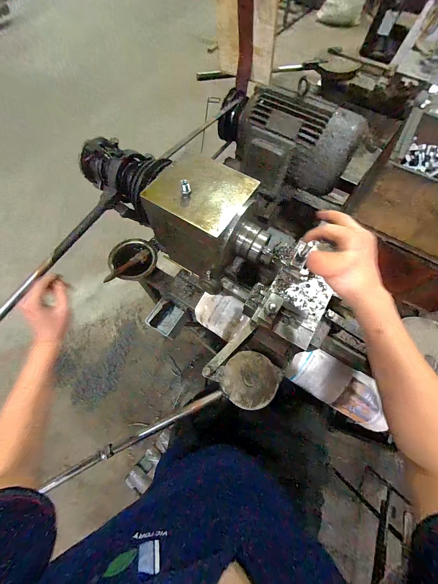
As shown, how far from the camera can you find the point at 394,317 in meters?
0.265

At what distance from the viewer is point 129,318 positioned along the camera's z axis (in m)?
1.385

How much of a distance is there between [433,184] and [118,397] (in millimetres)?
1491

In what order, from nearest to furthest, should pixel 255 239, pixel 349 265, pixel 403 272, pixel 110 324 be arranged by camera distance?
pixel 349 265 < pixel 255 239 < pixel 403 272 < pixel 110 324

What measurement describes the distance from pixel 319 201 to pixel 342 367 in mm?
550

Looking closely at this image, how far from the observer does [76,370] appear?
1.211 m

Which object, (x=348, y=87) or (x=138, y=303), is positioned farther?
(x=138, y=303)

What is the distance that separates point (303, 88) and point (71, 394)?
1.546 m

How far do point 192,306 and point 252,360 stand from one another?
0.988 ft

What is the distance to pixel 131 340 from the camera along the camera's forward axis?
1.315 m

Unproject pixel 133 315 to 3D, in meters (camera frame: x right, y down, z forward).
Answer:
(-0.540, 0.148, 1.396)

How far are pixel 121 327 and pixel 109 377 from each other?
280 mm

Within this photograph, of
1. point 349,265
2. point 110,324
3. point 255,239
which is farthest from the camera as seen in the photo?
point 110,324

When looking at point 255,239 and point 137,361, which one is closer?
point 255,239

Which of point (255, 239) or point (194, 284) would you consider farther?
point (194, 284)

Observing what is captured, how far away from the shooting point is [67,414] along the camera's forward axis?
1.114 m

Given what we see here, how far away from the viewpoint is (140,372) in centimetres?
130.6

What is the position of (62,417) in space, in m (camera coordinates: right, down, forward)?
(-0.784, 0.630, 1.100)

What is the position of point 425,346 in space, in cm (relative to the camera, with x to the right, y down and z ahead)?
(43.3, 11.5, 46.2)

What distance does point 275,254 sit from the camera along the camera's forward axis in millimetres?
534

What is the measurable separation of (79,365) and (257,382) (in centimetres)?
121.2

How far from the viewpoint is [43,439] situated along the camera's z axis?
1.048 m

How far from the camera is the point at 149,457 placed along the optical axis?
0.604 m
